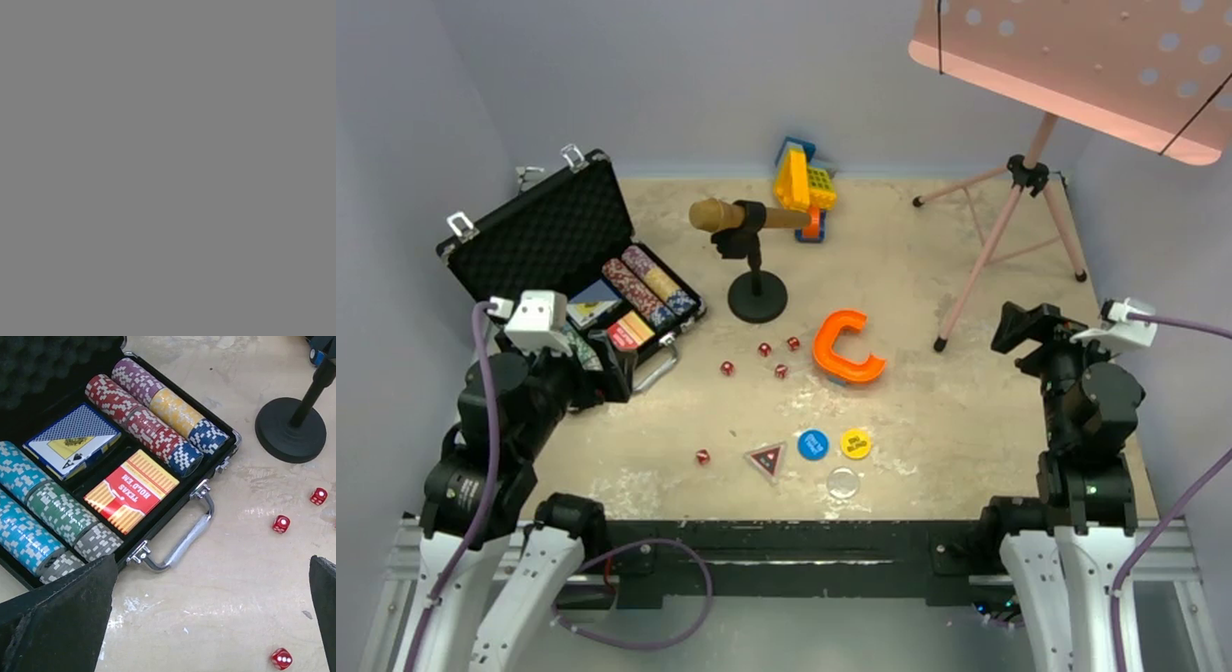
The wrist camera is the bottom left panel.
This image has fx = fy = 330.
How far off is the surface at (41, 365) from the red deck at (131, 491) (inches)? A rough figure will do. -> 7 in
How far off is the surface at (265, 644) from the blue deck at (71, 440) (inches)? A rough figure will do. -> 13 in
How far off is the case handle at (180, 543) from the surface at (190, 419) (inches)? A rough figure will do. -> 6 in
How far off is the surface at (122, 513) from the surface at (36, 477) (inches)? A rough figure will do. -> 4 in
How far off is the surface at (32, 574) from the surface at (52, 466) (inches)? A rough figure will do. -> 5 in
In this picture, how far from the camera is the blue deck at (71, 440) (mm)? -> 421 mm
